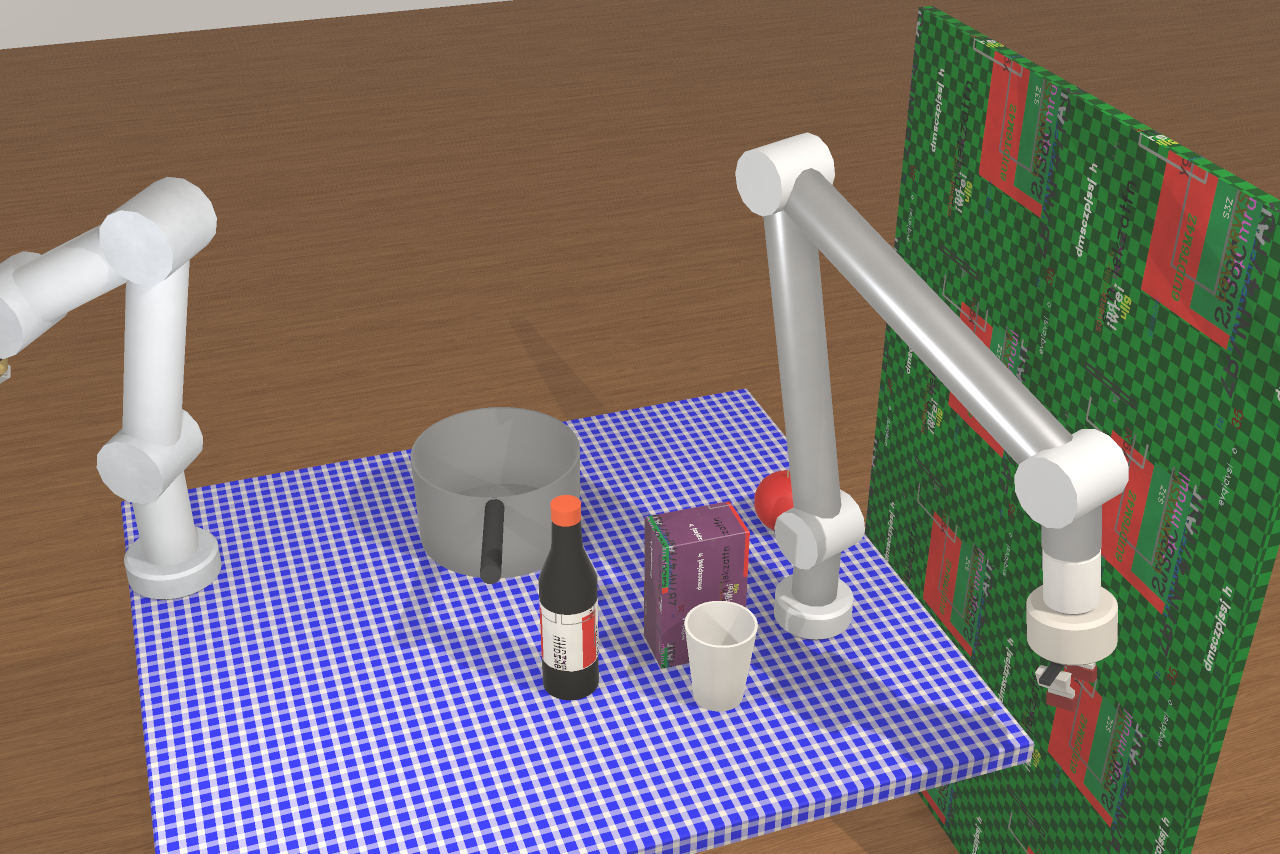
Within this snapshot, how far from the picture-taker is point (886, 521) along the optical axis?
226.5 centimetres

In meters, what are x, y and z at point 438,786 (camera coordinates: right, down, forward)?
(-0.198, 0.352, 1.456)

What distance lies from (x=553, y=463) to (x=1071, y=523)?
0.745m

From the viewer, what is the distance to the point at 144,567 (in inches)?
66.73

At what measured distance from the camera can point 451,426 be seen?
1827mm

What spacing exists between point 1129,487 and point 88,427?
7.738 ft

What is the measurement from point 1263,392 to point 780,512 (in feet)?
1.872

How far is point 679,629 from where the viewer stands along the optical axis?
1.580 m

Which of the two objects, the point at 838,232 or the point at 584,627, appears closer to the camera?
the point at 838,232

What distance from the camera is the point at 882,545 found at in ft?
7.524

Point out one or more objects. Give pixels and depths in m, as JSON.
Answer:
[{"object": "bottle", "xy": [568, 608], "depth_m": 1.495}, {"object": "cup", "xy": [716, 663], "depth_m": 1.502}]

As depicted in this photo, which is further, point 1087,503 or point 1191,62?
point 1191,62

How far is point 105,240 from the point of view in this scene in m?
1.461

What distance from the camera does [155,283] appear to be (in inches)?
57.97

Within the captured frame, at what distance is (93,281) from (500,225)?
8.828ft

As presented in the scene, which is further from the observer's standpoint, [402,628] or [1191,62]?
[1191,62]

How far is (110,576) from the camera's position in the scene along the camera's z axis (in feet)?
9.157

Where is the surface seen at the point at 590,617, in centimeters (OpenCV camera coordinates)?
(-5.0, 19.4, 151.5)
